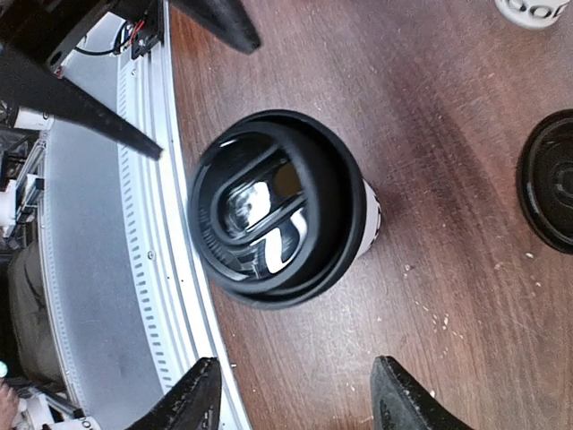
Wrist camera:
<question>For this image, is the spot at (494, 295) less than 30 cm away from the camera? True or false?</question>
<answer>true</answer>
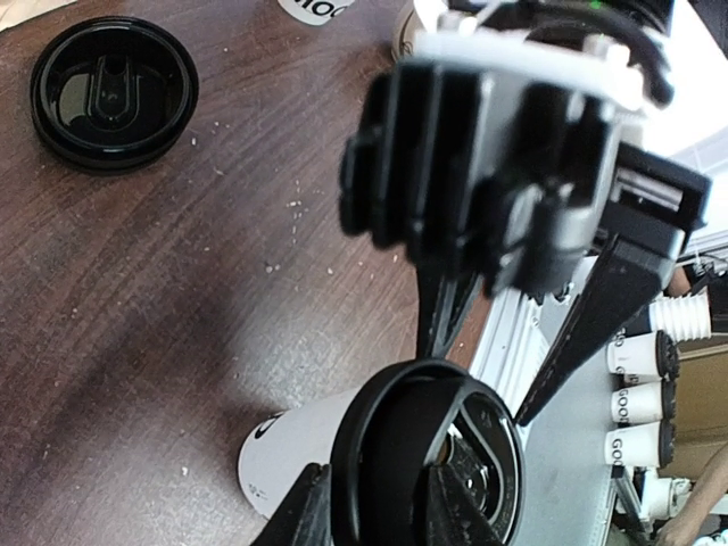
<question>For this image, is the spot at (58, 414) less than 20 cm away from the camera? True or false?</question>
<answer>true</answer>
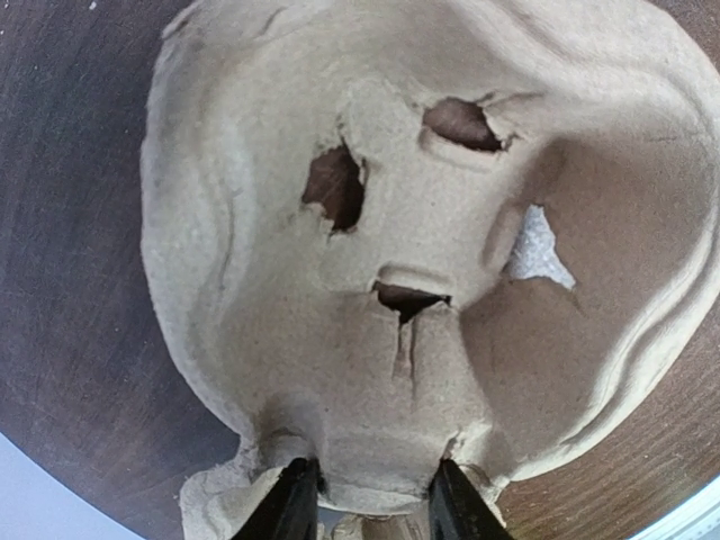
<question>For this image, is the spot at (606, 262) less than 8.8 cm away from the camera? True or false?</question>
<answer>true</answer>
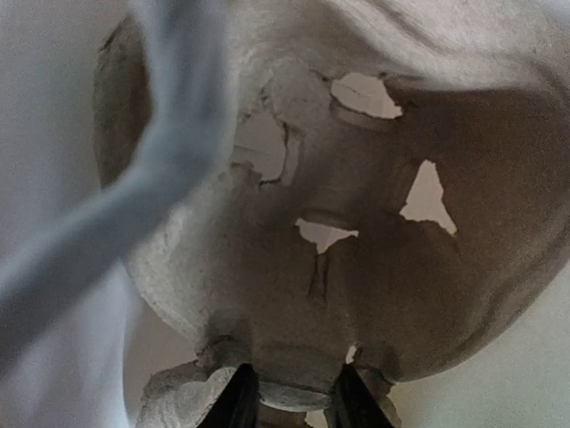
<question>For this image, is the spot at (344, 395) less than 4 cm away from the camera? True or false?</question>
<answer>false</answer>
